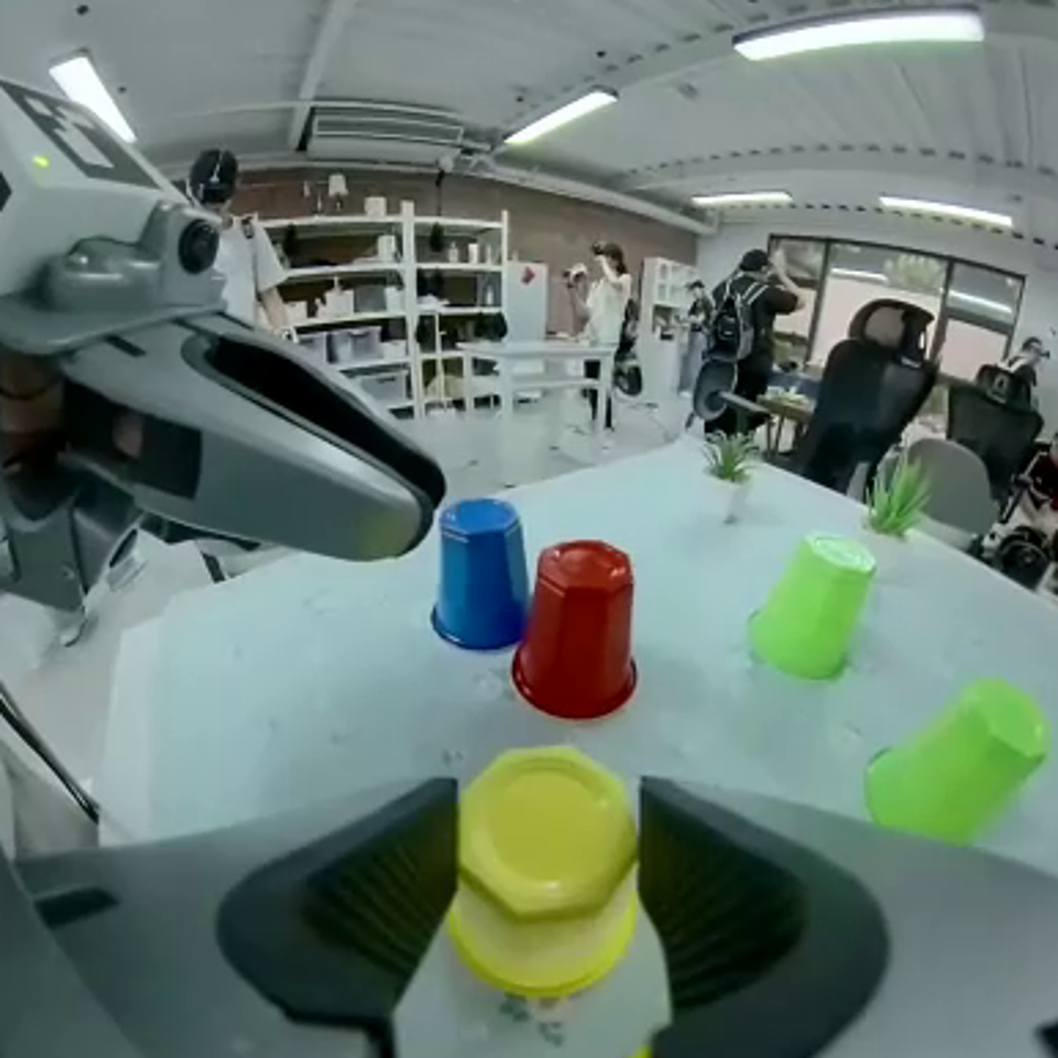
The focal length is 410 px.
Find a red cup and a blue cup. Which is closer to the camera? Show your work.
Red cup: at (576, 670), depth ≈ 20.3 cm
Blue cup: at (483, 585), depth ≈ 23.4 cm
Compare the depths: 20.3 < 23.4
Closer: red cup
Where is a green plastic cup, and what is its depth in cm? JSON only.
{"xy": [807, 620], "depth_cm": 22.6}
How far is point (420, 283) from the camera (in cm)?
330.4
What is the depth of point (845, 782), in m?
0.177
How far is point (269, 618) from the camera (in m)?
0.270
